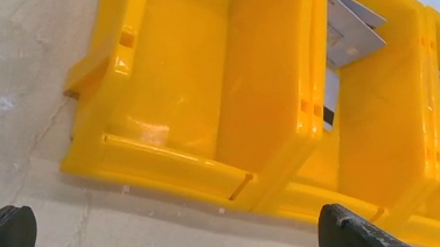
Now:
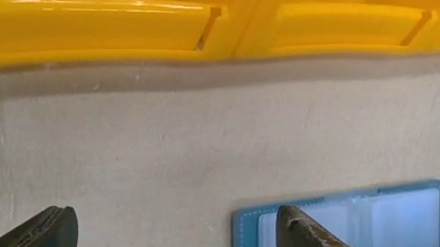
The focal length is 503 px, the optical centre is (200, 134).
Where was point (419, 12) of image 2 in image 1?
[376, 207]
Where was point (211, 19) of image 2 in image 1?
[245, 181]
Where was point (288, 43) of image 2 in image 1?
[288, 209]
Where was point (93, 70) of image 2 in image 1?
[152, 201]
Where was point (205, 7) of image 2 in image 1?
[243, 172]
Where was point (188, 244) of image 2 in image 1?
out of view
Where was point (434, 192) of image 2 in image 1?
out of view
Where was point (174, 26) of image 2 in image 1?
[221, 180]
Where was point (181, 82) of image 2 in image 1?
[207, 224]
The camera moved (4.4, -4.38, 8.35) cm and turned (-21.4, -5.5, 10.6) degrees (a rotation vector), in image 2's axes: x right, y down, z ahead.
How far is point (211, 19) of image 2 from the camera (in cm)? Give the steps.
In image 1: (245, 181)
Lens distortion: small
Without the rotation = (245, 181) rotated by (21.4, 5.5, -10.6) degrees = (288, -25)
Shift in x = 288 − 211 = 77 px
Pixels from centre = 288 − 200 = 88 px
Depth = (focal length × move right − pixels from centre × move ahead) / shift = (503 × 4.4 − 88 × 8.35) / 77 = (2213.2 − 734.8) / 77 = 1478.4 / 77 = 19.2 cm
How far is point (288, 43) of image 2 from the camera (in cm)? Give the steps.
In image 1: (288, 209)
Lens distortion: small
Without the rotation = (288, 209) rotated by (21.4, 5.5, -10.6) degrees = (336, -4)
Shift in x = 336 − 288 = 48 px
Pixels from centre = 336 − 200 = 136 px
Depth = (focal length × move right − pixels from centre × move ahead) / shift = (503 × 4.4 − 136 × 8.35) / 48 = (2213.2 − 1135.6) / 48 = 1077.6 / 48 = 22.4 cm
